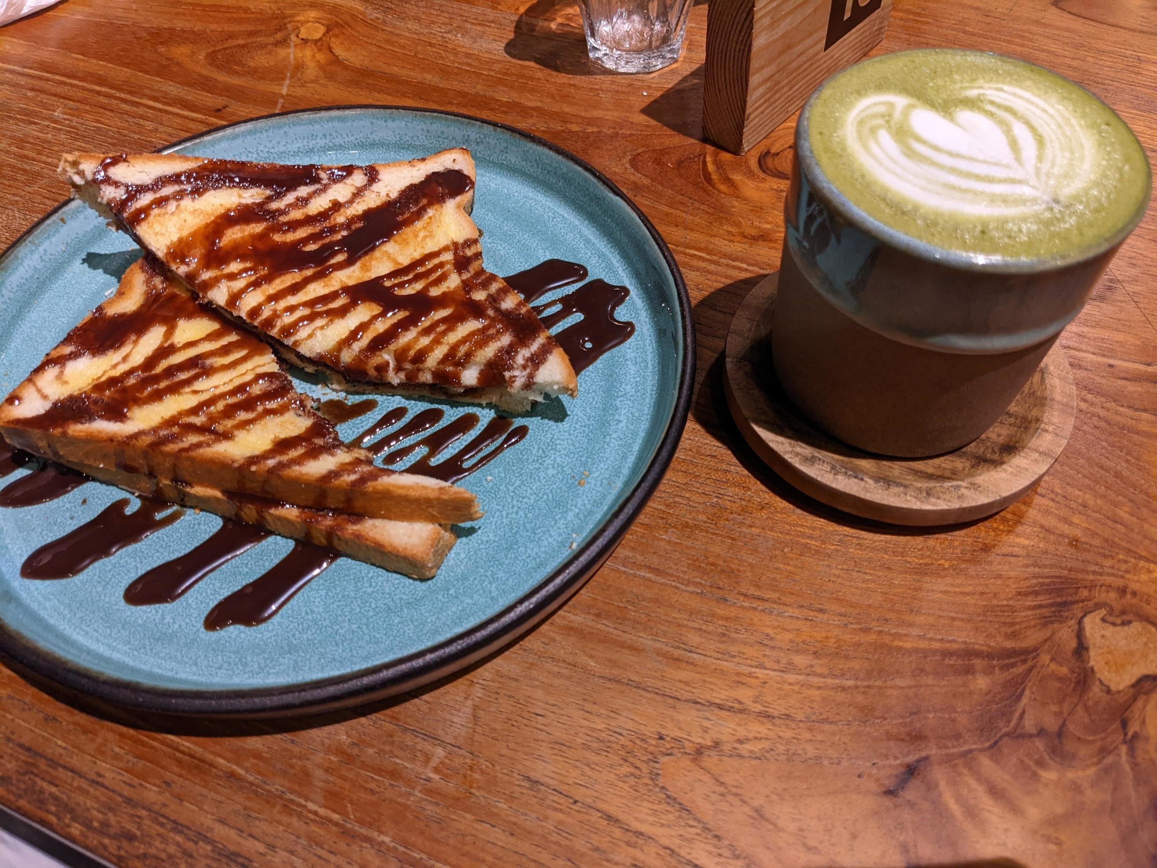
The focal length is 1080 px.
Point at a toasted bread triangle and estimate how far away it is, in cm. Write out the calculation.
Pixel: (342, 266)
Opposite edges: (64, 159), (574, 374)
Size in the image = √((574 - 64)² + (374 - 159)²) = 553 px
Physical size ≈ 16.7 cm
Depth = focal length × physical size / size in the image = 1080 × 16.7 / 553 = 32.6 cm
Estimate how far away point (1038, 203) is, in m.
0.226
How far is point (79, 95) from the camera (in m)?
0.410
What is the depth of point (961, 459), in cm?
27.2
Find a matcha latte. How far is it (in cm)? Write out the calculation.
Pixel: (979, 153)
Opposite edges: (808, 114), (1148, 195)
Size in the image = √((1148 - 808)² + (195 - 114)²) = 350 px
Physical size ≈ 7.6 cm
Depth = focal length × physical size / size in the image = 1080 × 7.6 / 350 = 23.5 cm
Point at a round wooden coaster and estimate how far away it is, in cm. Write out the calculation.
Pixel: (885, 476)
Opposite edges: (729, 403), (1045, 472)
Size in the image = √((1045 - 729)² + (472 - 403)²) = 323 px
Physical size ≈ 8.1 cm
Depth = focal length × physical size / size in the image = 1080 × 8.1 / 323 = 27.1 cm
